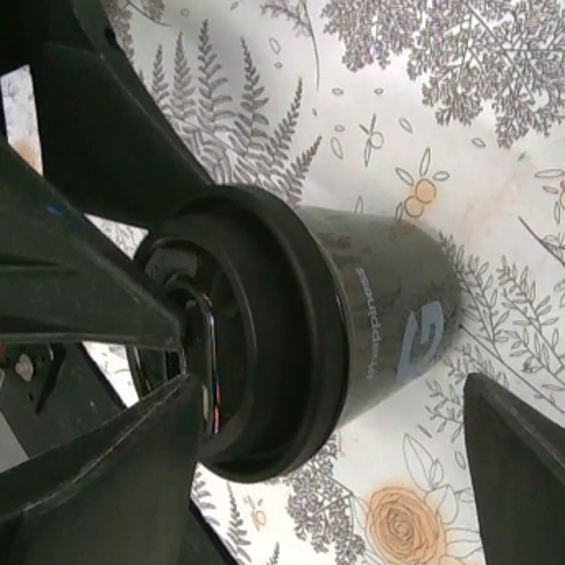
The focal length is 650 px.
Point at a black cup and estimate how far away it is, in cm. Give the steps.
Location: (334, 304)
Edge pixels: (272, 196), (346, 421)
Size in pixels = sqrt((346 - 272)^2 + (421 - 196)^2) = 237 px
Physical size ≈ 6.8 cm
Distance from the camera = focal length * physical size / size in pixels = 650 * 6.8 / 237 = 18.6 cm
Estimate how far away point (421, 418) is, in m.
0.271
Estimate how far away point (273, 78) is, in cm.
29.8
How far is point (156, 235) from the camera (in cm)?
18.5
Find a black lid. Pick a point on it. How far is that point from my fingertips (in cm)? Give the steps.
Where the fingertips would meet: at (331, 391), depth ≈ 14.9 cm
Black lid: at (235, 243), depth ≈ 17.1 cm
Ahead = object depth - fingertip depth = 17.1 - 14.9 = 2.2 cm
Right of the fingertips ≈ -2.6 cm
Down from the fingertips ≈ -3.6 cm
Total distance = sqrt(ahead^2 + right^2 + down^2) = sqrt(2.2^2 + (-2.6)^2 + (-3.6)^2) = 5.0 cm
